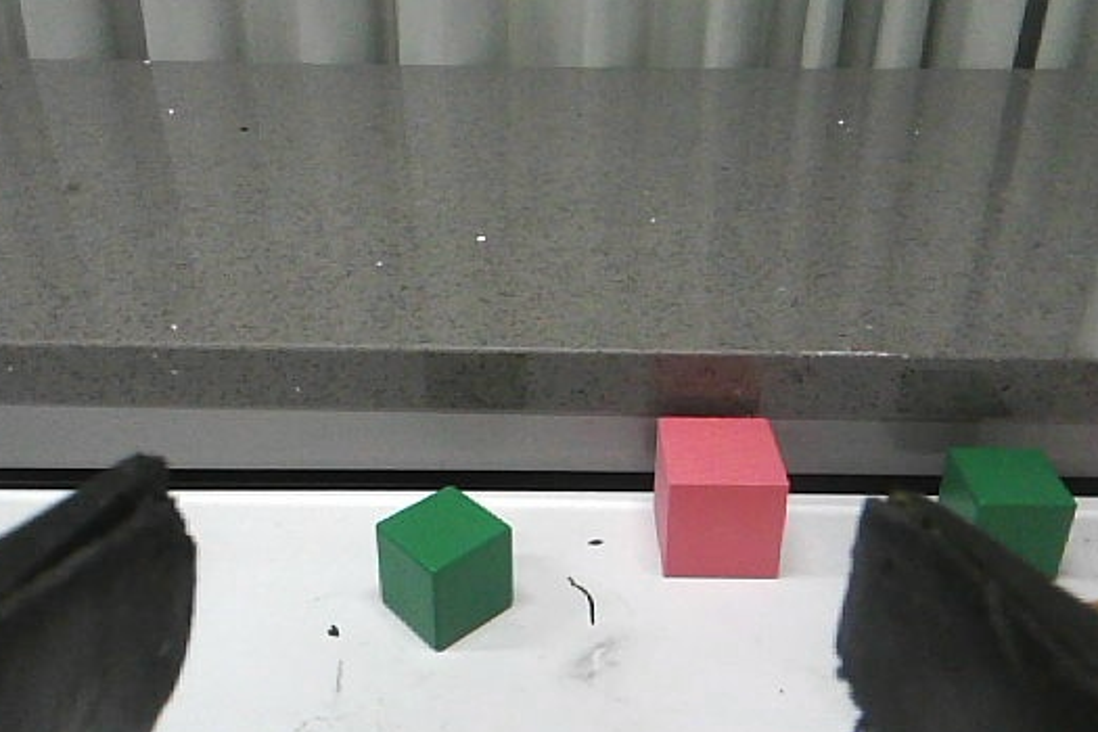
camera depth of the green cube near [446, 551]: 478 millimeters
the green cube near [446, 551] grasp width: 74 millimeters
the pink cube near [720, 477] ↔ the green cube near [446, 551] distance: 140 millimeters
